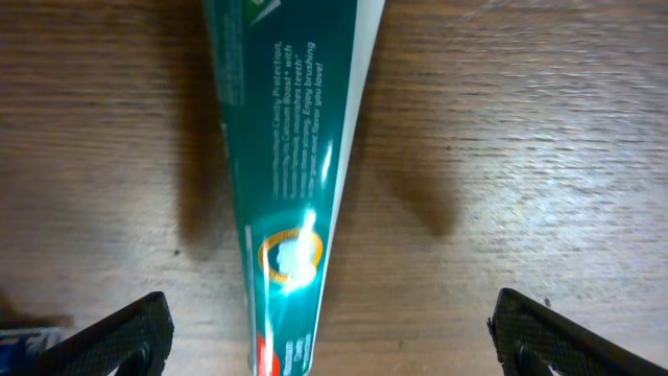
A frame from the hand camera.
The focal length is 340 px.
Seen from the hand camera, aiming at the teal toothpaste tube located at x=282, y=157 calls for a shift up.
